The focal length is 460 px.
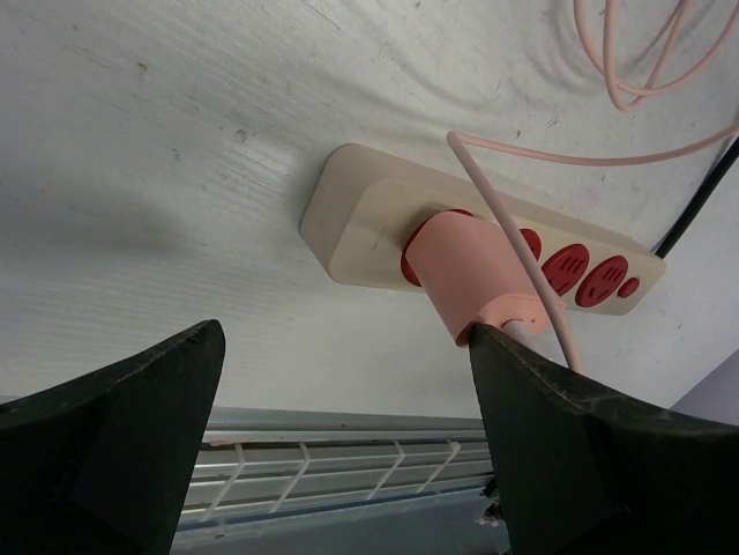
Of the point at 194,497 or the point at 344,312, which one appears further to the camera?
the point at 194,497

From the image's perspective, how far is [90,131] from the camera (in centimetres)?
13.2

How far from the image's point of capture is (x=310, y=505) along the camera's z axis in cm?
35.8

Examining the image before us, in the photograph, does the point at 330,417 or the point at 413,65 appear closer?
the point at 413,65

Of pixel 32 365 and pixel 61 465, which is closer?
pixel 61 465

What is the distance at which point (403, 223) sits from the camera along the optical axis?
0.168 m

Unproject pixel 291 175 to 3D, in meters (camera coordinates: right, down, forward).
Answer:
(-0.026, -0.040, 0.169)

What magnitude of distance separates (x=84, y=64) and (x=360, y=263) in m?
0.104

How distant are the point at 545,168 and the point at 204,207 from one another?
16.6 cm

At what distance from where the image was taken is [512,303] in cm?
14.5

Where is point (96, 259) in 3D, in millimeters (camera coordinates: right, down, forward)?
(-92, -8, 157)

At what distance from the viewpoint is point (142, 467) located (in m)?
0.098

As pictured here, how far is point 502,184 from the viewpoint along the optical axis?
0.221 meters

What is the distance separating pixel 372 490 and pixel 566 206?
28.4cm

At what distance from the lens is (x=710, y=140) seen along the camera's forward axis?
0.277 metres

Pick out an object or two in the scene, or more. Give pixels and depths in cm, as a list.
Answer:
- pink plug (473, 272): 14.8 cm

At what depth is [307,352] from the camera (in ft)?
0.776

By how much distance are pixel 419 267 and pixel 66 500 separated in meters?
0.123
